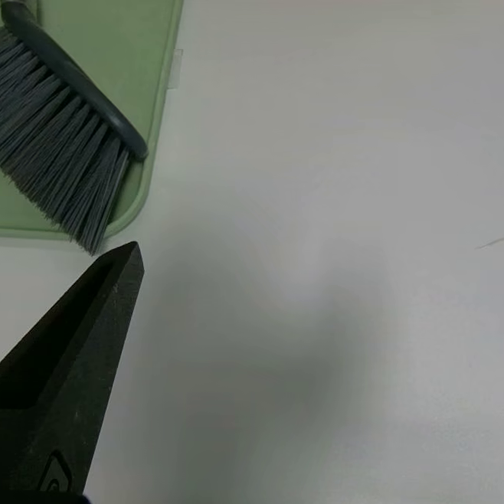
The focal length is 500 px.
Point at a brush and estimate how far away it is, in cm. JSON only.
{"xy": [10, 89], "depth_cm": 26.3}
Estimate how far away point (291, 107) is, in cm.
30.7
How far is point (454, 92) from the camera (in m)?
0.307
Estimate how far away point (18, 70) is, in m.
0.267
